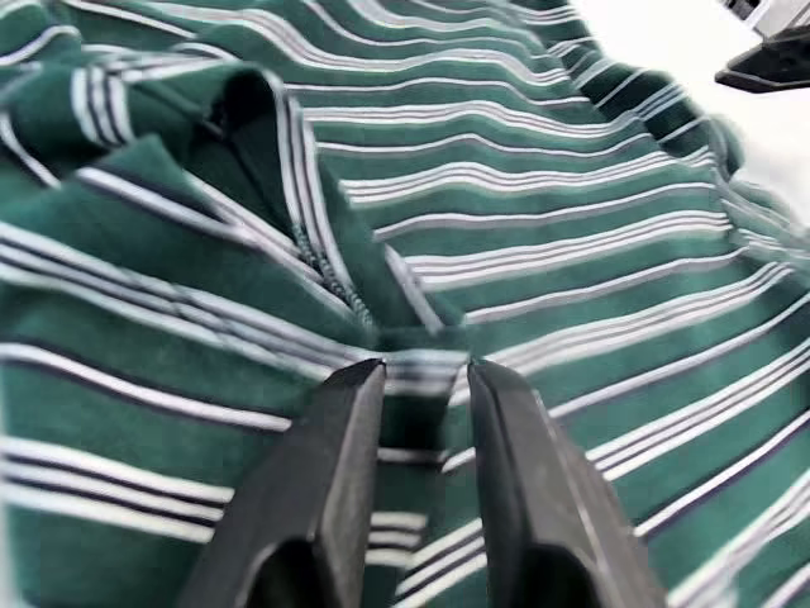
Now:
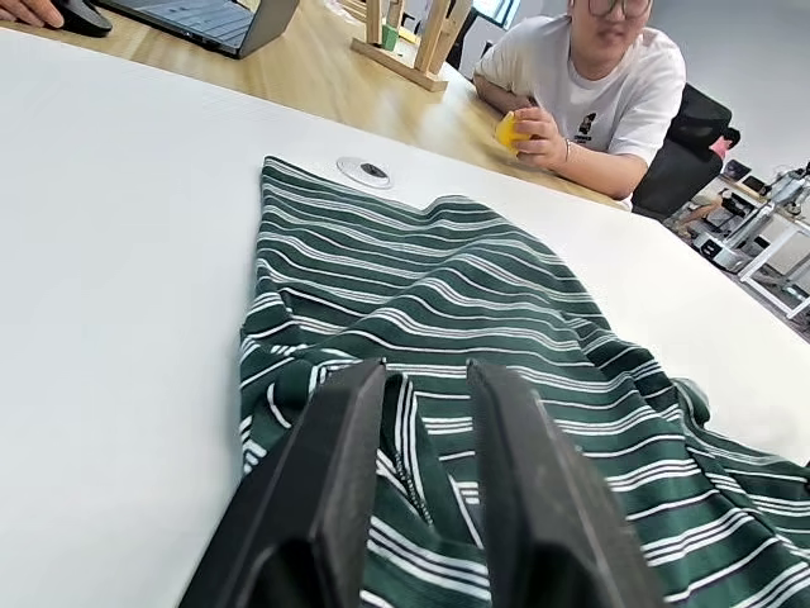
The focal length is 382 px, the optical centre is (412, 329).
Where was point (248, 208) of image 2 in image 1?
out of view
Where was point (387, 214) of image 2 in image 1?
out of view
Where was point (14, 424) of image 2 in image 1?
out of view
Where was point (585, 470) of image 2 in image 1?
on the gripper
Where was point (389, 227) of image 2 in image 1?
out of view
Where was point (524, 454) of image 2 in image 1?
on the gripper
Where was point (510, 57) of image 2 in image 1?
out of view
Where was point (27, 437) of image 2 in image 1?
out of view
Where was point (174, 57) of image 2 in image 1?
out of view
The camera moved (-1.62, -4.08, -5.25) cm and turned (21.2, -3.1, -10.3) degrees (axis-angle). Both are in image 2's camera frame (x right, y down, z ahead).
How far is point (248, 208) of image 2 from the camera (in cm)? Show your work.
In image 1: out of view, so can't triangulate
Estimated depth ≈ 25.6 cm
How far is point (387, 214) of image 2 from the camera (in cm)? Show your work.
In image 1: out of view, so can't triangulate
Estimated depth ≈ 31.5 cm
